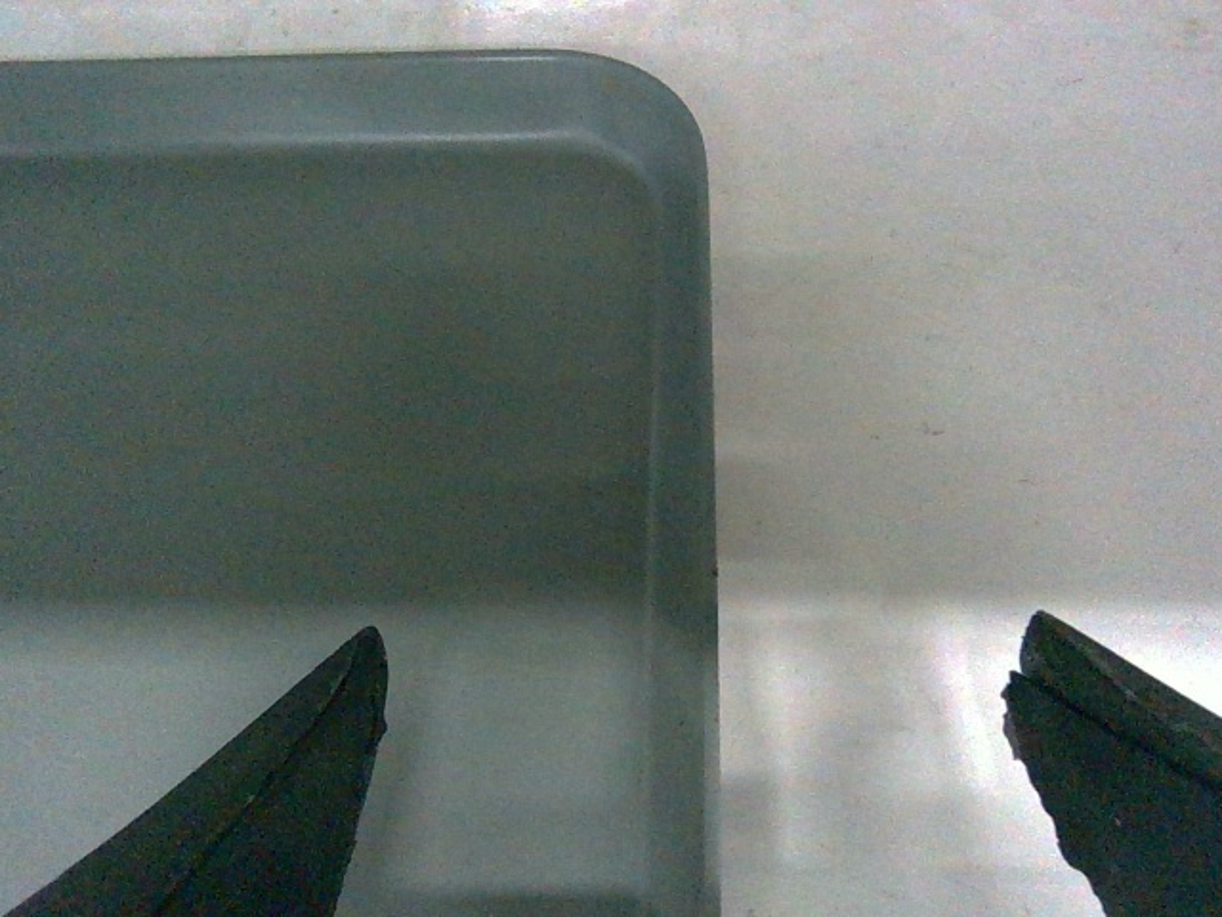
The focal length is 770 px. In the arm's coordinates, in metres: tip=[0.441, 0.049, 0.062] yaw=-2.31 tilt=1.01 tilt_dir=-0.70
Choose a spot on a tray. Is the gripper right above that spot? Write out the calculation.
Tray: pixel (342, 342)
Where the gripper would land: (689, 671)
Gap right in the image ≈ -0.067 m
Gap up in the image ≈ 0.065 m
Image right, in the arm's axes = (cos(yaw), sin(yaw)) = (cos(-2.31), sin(-2.31)) = (-0.674, -0.739)
Image up, in the arm's axes = (-sin(yaw), cos(yaw)) = (0.739, -0.674)
Move = gap right * image right + gap up * image up = -0.067 * (-0.674, -0.739) + 0.065 * (0.739, -0.674) = (0.093, 0.006) m
Goal = tip + move = (0.441, 0.049) + (0.093, 0.006) = (0.534, 0.055) m
Distance to move = sqrt(0.093^2 + 0.006^2) = 0.093 m
Lined up (within 0.02 m)? 0.093 >= 0.02, so no
